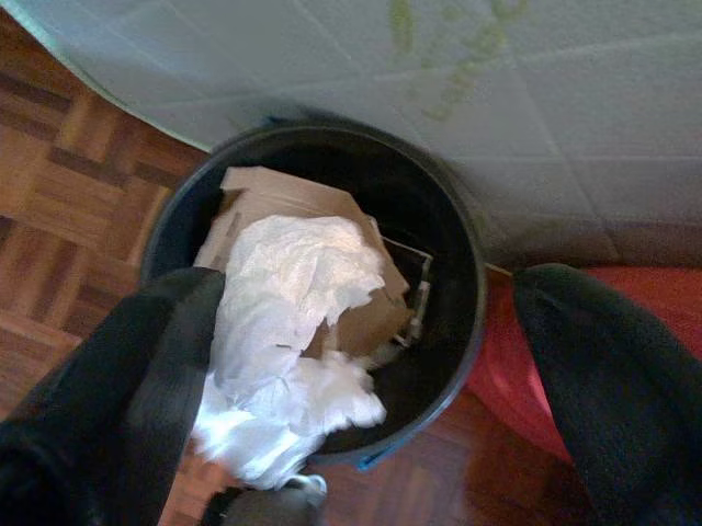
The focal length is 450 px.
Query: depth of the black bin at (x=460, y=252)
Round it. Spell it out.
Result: Forty centimetres
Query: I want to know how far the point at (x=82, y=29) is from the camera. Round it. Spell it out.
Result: Forty centimetres
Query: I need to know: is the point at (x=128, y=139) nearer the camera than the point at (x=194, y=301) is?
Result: No
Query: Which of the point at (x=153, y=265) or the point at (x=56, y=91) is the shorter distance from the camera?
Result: The point at (x=153, y=265)
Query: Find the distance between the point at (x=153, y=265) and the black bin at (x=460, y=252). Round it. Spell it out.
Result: Twenty-seven centimetres
